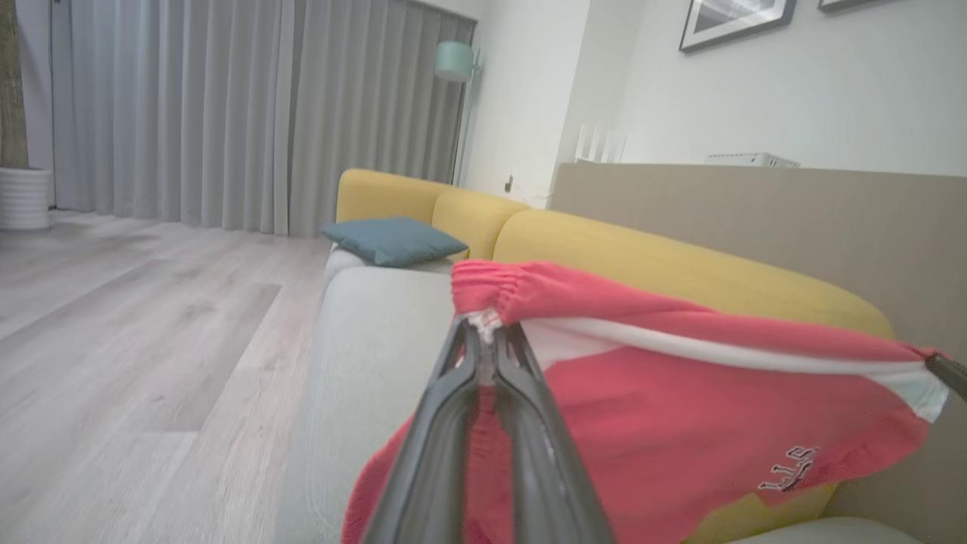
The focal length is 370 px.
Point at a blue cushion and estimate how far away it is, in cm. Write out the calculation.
Pixel: (397, 242)
Opposite edges: (335, 242), (461, 242)
Size in pixels = 461 - 335 = 126 px
True size ~ 54.2 cm
Depth = focal length * true size / size in pixels = 370 * 54.2 / 126 = 159.2 cm
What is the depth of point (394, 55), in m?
3.149
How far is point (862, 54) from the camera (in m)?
0.868
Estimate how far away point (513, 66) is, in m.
2.341
